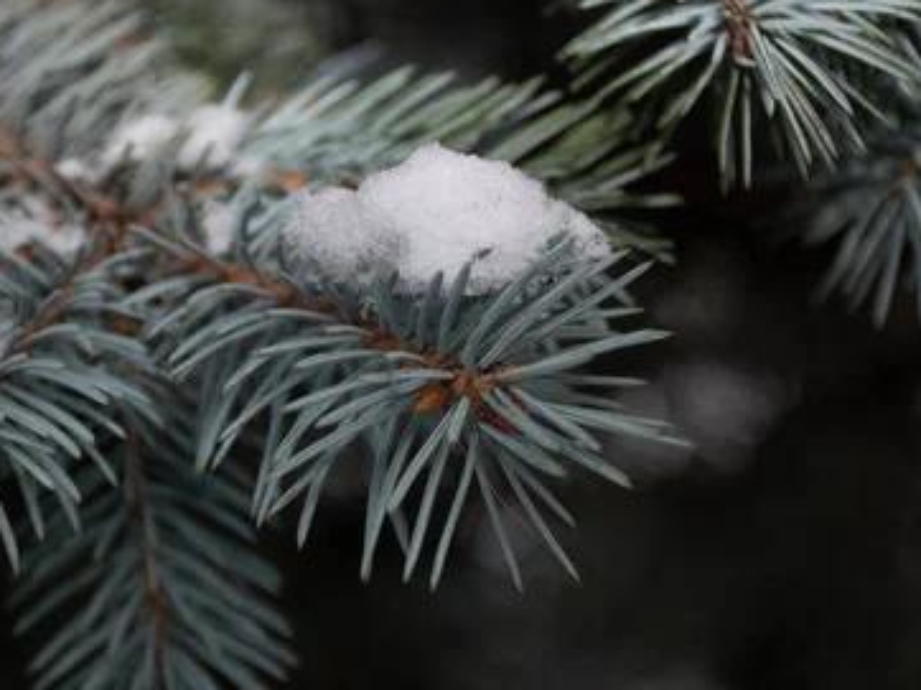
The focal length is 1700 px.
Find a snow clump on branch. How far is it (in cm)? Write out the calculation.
Pixel: (436, 225)
Edges: (283, 230), (596, 225)
Apparent size = √((596 - 283)² + (230 - 225)²) = 313 px
Actual size ≈ 4.1 cm
Depth = focal length × actual size / apparent size = 1700 × 4.1 / 313 = 22.3 cm
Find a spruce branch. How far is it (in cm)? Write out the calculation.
Pixel: (405, 393)
Edges: (171, 367), (660, 429)
Apparent size = √((660 - 171)² + (429 - 367)²) = 493 px
Actual size ≈ 6.4 cm
Depth = focal length × actual size / apparent size = 1700 × 6.4 / 493 = 22.1 cm
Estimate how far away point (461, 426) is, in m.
0.211
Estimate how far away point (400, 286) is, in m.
0.223
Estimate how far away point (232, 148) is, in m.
0.269
